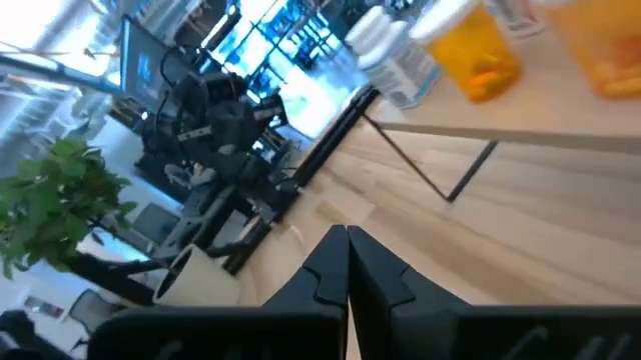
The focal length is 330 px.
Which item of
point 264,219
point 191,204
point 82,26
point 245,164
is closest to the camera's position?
point 245,164

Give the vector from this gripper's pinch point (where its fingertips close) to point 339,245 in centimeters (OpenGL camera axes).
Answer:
(-0.5, 0.2, 2.3)

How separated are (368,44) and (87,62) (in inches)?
157.32

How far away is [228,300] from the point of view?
68.2cm

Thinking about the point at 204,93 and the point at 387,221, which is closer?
the point at 387,221

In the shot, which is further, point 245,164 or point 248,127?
point 245,164

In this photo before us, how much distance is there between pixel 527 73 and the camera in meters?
0.214

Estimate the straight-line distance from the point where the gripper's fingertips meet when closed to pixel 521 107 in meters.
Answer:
0.161

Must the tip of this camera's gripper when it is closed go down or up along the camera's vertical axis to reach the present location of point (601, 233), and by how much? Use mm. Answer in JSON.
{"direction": "down", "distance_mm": 22}

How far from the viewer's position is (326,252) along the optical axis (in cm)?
8.2

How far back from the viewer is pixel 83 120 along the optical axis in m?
3.654

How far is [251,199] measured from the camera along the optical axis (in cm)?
83.2

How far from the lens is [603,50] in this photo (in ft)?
0.455

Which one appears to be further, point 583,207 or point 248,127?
point 248,127

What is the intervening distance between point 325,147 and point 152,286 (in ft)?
1.735

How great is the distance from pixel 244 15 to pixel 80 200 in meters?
4.053

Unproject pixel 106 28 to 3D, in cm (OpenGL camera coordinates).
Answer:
(-218.2, 160.1, -331.5)

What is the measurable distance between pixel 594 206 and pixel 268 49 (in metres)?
4.257

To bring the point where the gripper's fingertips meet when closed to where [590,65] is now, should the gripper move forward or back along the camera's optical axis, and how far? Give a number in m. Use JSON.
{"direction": "forward", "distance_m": 0.041}

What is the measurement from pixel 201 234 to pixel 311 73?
11.321 ft

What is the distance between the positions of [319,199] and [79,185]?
429 mm

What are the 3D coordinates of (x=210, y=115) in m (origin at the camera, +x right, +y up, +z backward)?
(-0.174, 0.110, -0.525)

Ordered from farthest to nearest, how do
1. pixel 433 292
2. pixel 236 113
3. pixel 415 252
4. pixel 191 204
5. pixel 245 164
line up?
pixel 191 204
pixel 245 164
pixel 236 113
pixel 415 252
pixel 433 292

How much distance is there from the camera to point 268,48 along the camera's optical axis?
4.079 metres

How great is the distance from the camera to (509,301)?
0.281 meters

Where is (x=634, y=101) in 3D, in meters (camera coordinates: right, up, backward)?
(0.146, 0.038, -0.148)

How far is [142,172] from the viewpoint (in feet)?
11.020
